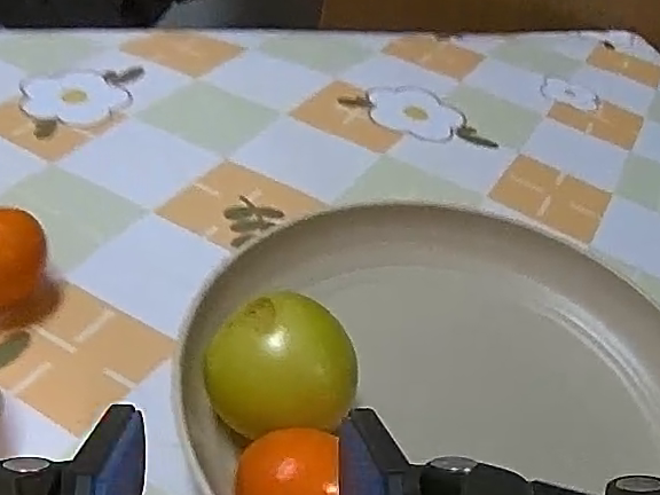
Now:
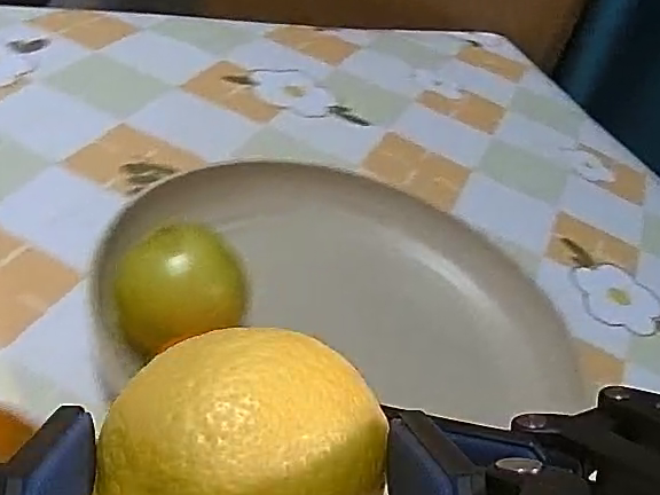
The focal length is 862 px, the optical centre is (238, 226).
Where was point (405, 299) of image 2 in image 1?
[537, 357]
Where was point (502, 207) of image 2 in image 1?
[644, 236]
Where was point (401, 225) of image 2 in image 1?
[533, 269]
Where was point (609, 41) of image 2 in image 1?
out of view
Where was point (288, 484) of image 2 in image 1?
out of view
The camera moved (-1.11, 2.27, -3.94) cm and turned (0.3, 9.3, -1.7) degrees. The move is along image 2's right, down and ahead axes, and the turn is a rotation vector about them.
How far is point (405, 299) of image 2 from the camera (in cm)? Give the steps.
In image 1: (537, 357)
Lens distortion: too large to triangulate
Depth ≈ 36.2 cm
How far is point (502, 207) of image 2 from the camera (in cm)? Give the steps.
In image 1: (644, 236)
Lens distortion: too large to triangulate
Depth ≈ 46.3 cm
